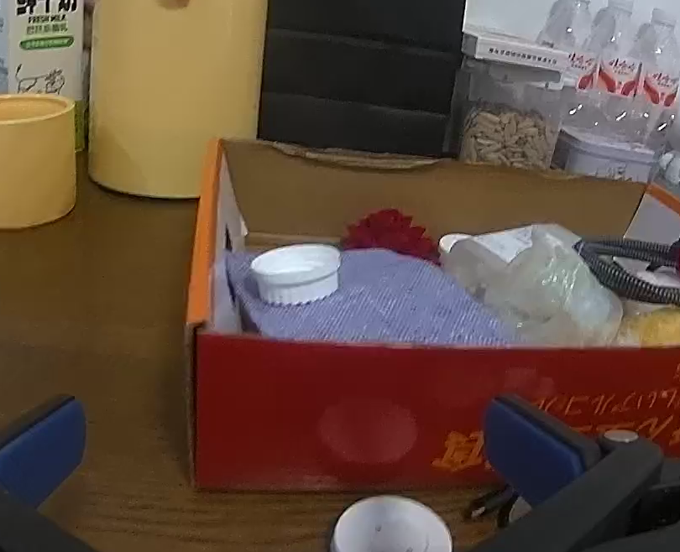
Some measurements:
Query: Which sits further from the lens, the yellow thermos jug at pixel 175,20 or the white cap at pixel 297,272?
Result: The yellow thermos jug
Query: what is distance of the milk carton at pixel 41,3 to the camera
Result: 46.2cm
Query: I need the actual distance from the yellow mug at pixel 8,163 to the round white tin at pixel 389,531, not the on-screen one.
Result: 32.6cm
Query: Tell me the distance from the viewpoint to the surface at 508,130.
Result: 59.8cm
